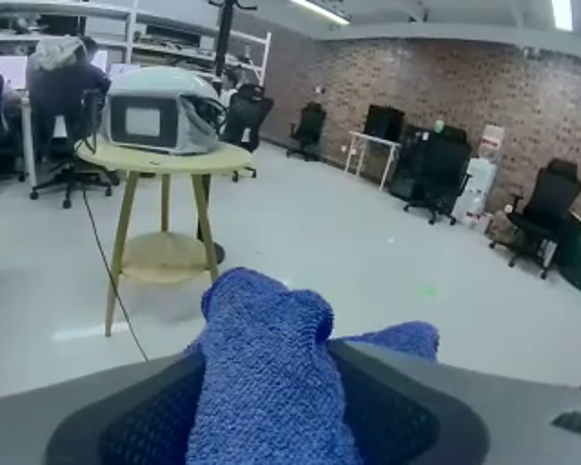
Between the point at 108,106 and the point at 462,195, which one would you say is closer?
the point at 108,106

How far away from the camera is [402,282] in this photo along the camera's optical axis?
177.4 centimetres

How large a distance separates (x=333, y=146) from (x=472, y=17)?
3.103m

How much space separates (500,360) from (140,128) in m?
1.932

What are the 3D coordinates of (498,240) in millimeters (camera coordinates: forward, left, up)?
(2779, -2389, -120)

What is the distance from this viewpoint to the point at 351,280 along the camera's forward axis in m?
1.683

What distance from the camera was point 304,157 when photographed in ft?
16.483

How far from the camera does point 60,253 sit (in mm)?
1223

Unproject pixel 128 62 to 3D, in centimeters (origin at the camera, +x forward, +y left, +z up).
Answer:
(254.8, 188.7, 198.9)

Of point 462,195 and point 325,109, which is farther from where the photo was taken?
point 325,109

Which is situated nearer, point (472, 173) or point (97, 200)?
point (97, 200)

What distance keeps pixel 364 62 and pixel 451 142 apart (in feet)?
7.633

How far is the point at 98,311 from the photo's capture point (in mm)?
997

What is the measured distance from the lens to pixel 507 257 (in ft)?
8.525

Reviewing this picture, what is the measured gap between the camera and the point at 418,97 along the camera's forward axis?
371.8cm

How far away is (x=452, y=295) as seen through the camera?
1.747 metres

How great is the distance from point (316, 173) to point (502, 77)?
9.672 feet
